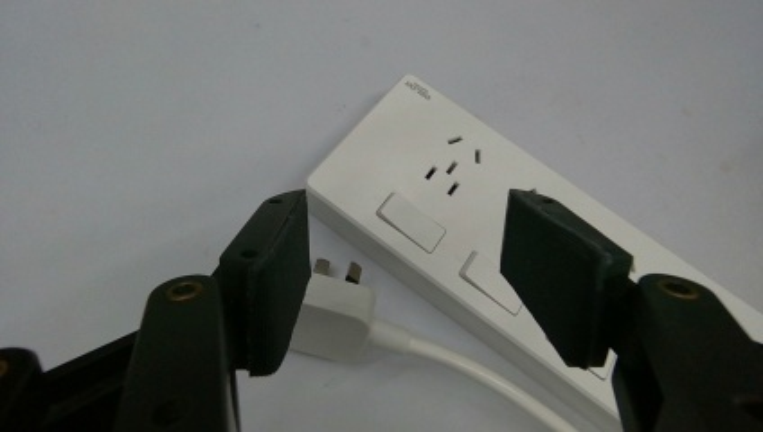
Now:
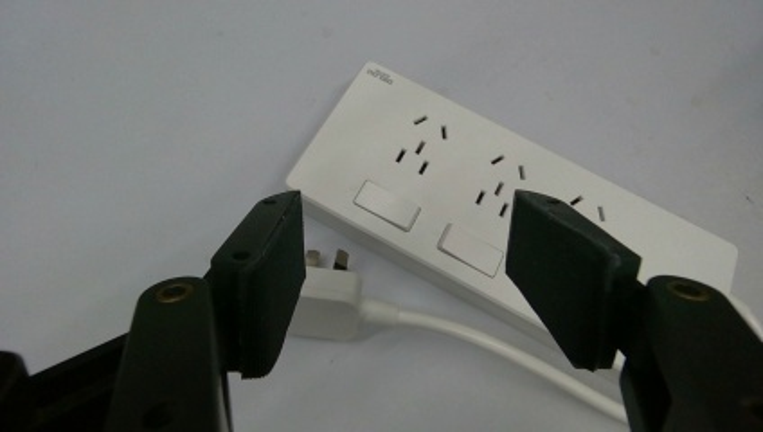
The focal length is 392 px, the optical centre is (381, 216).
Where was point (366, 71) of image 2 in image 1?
[404, 82]
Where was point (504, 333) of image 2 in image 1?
[516, 377]
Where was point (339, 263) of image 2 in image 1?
[351, 276]
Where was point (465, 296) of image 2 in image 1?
[480, 331]
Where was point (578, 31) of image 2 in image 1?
[614, 79]
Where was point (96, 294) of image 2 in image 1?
[81, 275]
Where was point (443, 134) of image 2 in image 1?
[476, 157]
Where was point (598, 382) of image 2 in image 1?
out of view
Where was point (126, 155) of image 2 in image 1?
[140, 133]
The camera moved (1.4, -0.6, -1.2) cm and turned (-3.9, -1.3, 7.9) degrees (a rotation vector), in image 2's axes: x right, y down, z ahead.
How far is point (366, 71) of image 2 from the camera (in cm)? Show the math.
Match in image 1: (404, 82)
Lens distortion: small
Corrected for the turn = (404, 82) rotated by (3.9, 1.3, -7.9) degrees = (393, 49)
Parallax in x = 393 - 366 = 27 px
Pixels from centre = 393 - 381 = 12 px
Depth = (focal length * move right - pixels from centre * move ahead) / parallax = (392 * 1.4 - 12 * (-1.2)) / 27 = (548.8 - (-14.4)) / 27 = 563.2 / 27 = 20.9 cm
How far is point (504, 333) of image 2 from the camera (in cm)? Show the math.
Match in image 1: (516, 377)
Lens distortion: small
Corrected for the turn = (516, 377) rotated by (3.9, 1.3, -7.9) degrees = (541, 328)
Parallax in x = 541 - 504 = 37 px
Pixels from centre = 541 - 381 = 160 px
Depth = (focal length * move right - pixels from centre * move ahead) / parallax = (392 * 1.4 - 160 * (-1.2)) / 37 = (548.8 - (-192)) / 37 = 740.8 / 37 = 20.0 cm
